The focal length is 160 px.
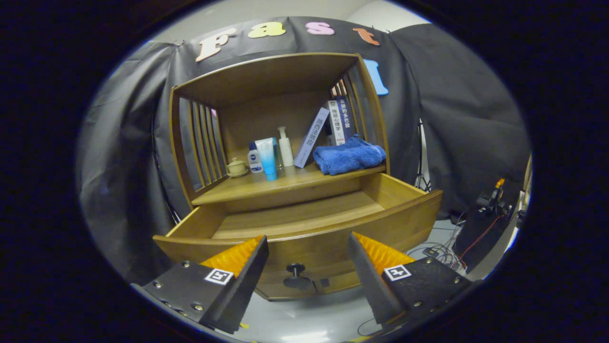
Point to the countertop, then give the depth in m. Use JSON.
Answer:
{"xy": [266, 188], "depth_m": 0.360}

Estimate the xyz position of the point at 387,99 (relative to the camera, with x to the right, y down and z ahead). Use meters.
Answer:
(0.462, -0.524, 0.710)

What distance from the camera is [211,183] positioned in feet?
1.498

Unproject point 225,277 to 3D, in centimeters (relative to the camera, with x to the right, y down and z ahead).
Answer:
(-4.6, 6.3, 6.0)

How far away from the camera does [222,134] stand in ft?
2.002

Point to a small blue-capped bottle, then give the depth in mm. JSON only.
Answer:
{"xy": [255, 159], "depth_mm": 576}

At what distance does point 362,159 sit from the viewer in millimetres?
348

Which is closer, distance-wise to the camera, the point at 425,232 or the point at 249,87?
the point at 425,232

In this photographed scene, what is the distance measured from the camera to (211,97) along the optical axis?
0.420 metres

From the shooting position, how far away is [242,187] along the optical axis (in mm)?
406

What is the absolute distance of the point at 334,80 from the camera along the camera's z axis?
1.661 ft

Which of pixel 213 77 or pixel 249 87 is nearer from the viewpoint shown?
pixel 213 77

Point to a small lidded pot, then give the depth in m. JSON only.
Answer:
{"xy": [236, 167], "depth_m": 0.560}

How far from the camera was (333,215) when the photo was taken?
39.8 centimetres

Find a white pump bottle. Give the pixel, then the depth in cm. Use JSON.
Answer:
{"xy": [285, 147], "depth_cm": 61.1}

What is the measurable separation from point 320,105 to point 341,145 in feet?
1.050

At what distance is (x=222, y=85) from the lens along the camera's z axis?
0.356 meters

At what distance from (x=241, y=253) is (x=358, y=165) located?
1.070ft

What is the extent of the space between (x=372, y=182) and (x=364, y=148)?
0.123 meters

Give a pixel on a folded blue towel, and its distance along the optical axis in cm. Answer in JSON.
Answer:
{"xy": [349, 158], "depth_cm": 35.0}

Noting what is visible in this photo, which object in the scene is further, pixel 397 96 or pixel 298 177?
pixel 397 96

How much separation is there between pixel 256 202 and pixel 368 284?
1.467ft
